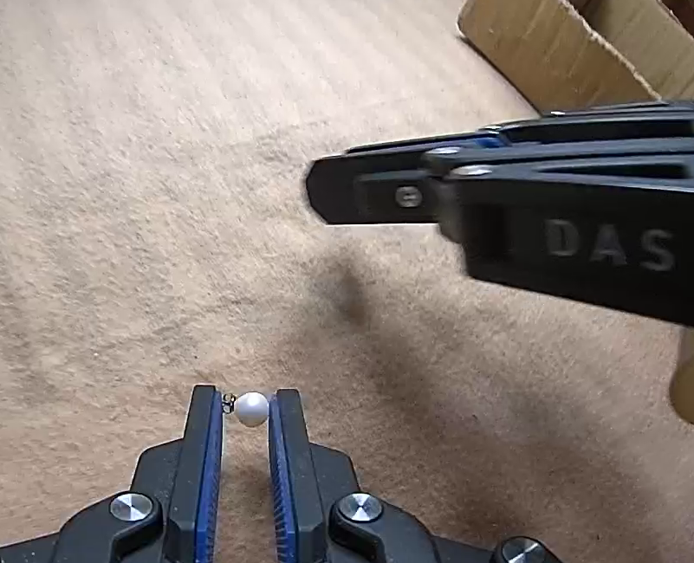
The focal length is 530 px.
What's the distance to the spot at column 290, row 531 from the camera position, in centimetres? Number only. 7.8
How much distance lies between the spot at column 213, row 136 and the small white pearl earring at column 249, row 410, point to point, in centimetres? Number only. 10.2
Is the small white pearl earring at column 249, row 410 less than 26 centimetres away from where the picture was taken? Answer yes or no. yes
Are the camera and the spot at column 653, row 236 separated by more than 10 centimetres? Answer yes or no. no
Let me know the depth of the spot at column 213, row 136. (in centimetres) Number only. 18.3
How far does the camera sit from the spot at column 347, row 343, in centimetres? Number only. 15.9
